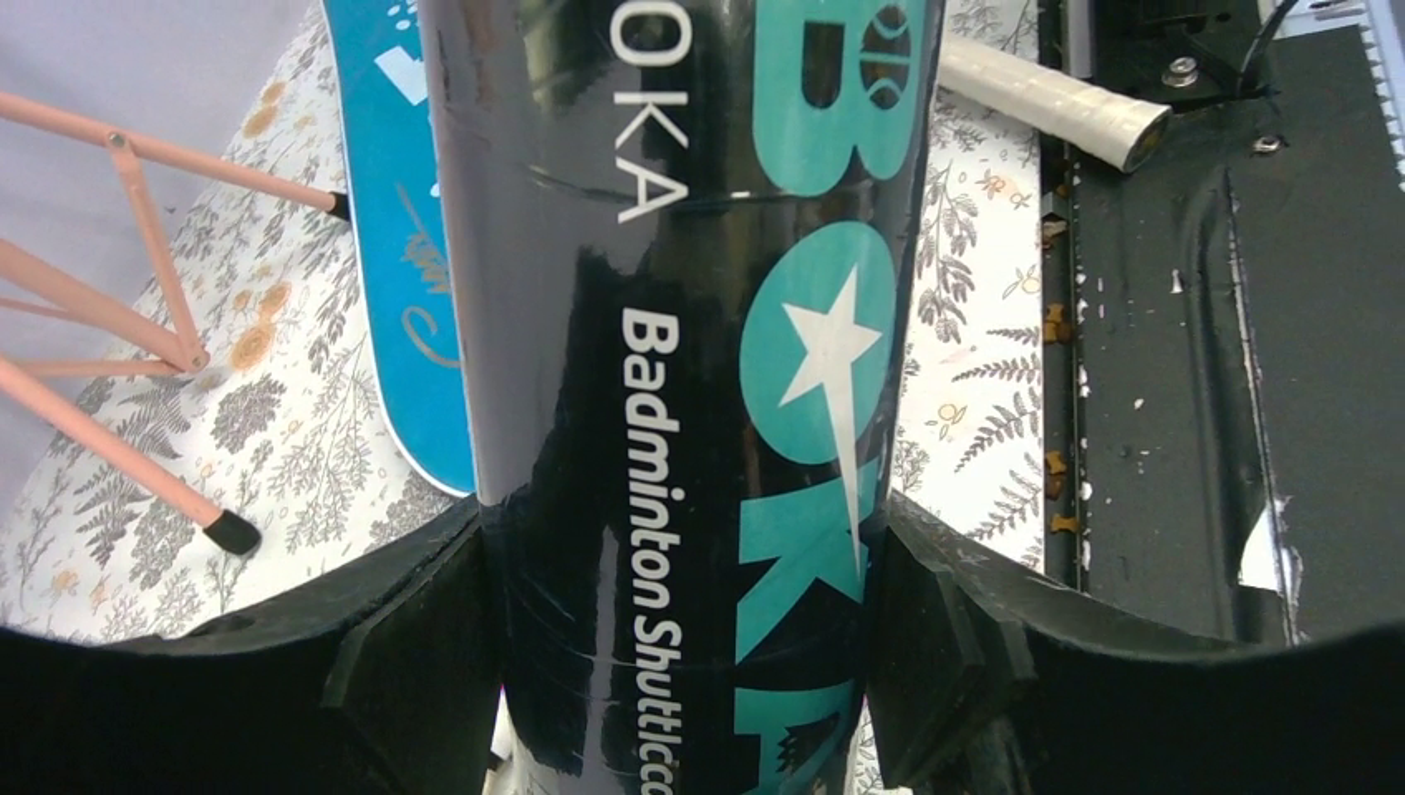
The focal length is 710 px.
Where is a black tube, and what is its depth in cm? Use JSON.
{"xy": [680, 139], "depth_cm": 6.7}
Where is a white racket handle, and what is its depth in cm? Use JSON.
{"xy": [1099, 120], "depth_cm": 32.1}
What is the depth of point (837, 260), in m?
0.076
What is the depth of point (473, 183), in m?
0.076
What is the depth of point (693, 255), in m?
0.072
